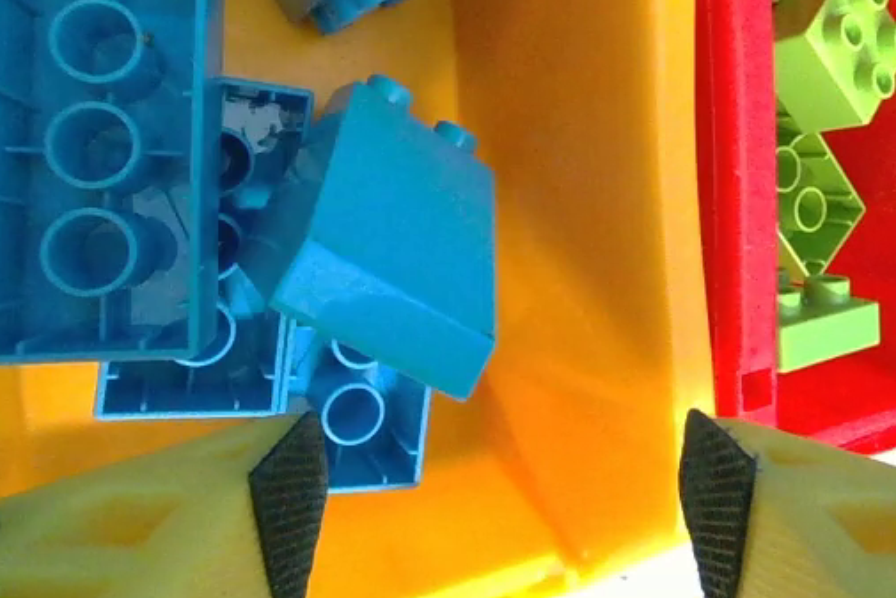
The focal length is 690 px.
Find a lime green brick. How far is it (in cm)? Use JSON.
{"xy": [827, 323], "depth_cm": 14.2}
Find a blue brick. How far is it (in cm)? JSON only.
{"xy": [371, 247], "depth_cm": 9.3}
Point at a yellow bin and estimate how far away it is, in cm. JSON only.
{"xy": [552, 47], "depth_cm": 12.7}
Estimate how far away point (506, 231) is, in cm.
15.1
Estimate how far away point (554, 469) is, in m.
0.144
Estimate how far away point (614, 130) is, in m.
0.113
